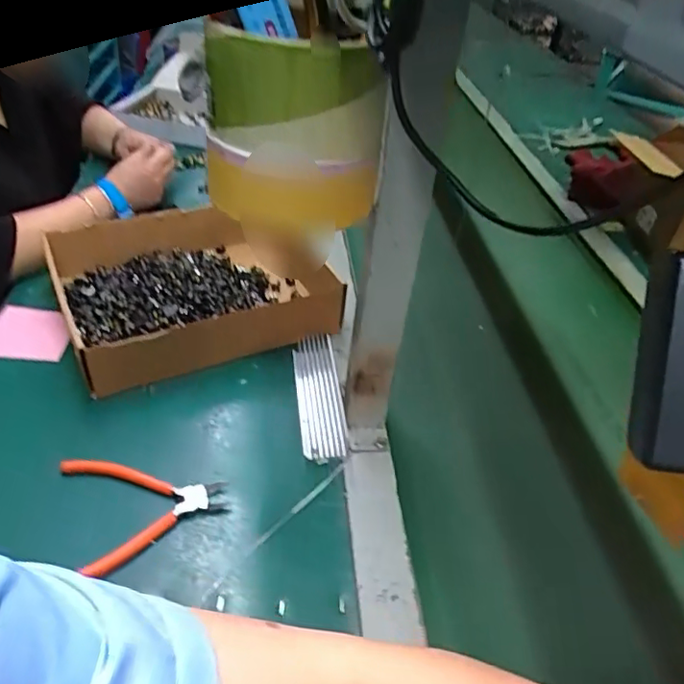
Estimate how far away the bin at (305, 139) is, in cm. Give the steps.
Opposite edges: (294, 40), (294, 229)
Physical span ≈ 12.8 cm
Span in the image = 229 - 40 = 189 px
Focal length ≈ 580 px
Distance from the camera = focal length * physical span / span in the image = 580 * 12.8 / 189 = 39.3 cm
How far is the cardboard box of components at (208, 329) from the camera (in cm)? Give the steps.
Opposite edges: (75, 357), (343, 284)
Physical span ≈ 33.0 cm
Span in the image = sqrt((343 - 75)^2 + (357 - 284)^2) = 278 px
Distance from the camera = focal length * physical span / span in the image = 580 * 33.0 / 278 = 68.8 cm
